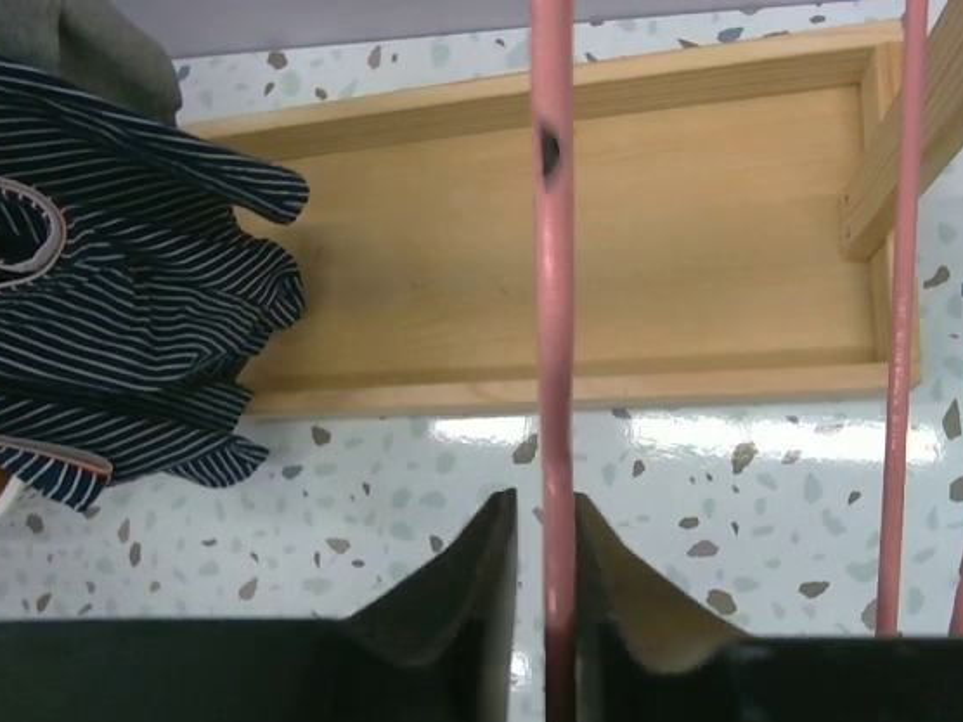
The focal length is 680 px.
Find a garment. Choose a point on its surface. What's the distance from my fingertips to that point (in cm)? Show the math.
Where the fingertips would meet: pixel (538, 508), depth ≈ 14.9 cm
Garment: pixel (129, 302), depth ≈ 36.4 cm
Ahead = object depth − fingertip depth = 36.4 − 14.9 = 21.5 cm
Right of the fingertips ≈ -22.3 cm
Down from the fingertips ≈ -8.5 cm
Straight-line distance = √(ahead² + right² + down²) = √(21.5² + (-22.3)² + (-8.5)²) = 32.1 cm
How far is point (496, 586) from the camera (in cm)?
9.6
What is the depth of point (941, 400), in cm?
45.4
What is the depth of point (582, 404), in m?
0.481
